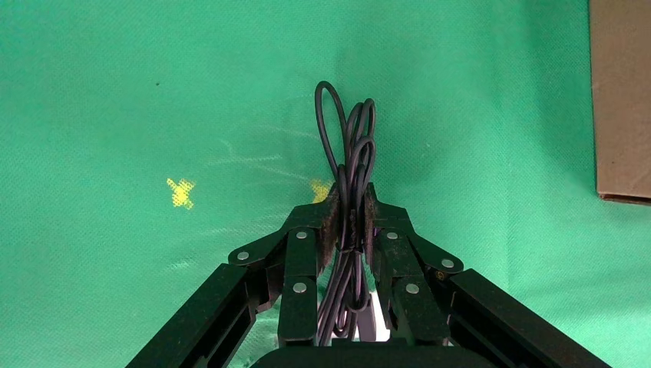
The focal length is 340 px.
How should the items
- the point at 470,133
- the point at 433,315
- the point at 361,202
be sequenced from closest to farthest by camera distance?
the point at 433,315
the point at 361,202
the point at 470,133

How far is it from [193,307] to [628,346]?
0.245 m

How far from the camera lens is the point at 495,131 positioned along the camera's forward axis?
0.176 metres

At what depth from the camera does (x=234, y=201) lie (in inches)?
6.51

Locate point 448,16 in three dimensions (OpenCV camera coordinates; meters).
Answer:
(0.062, -0.087, 0.169)

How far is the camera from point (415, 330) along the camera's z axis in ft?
0.240

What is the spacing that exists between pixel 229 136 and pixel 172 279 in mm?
76

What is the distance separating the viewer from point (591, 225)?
186mm

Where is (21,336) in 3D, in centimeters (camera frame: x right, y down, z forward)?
(-14.6, 7.1, 15.9)

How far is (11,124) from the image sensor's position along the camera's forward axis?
153 mm

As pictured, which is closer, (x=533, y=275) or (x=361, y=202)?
(x=361, y=202)

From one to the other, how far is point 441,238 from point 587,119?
10.5cm

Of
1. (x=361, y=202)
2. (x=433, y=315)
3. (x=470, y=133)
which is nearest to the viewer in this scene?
(x=433, y=315)

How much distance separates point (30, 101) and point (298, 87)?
0.405ft

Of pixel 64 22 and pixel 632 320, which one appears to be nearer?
pixel 64 22

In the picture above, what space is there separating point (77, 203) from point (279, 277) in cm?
11.7

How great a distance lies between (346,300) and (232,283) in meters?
0.072

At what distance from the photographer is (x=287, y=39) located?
0.532ft

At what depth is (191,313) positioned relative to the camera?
0.261 feet

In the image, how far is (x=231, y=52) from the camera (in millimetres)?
160

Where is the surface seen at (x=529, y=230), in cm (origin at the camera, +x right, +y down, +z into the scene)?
(11.0, 2.3, 18.2)

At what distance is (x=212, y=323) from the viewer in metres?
0.079

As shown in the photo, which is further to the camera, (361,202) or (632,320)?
(632,320)
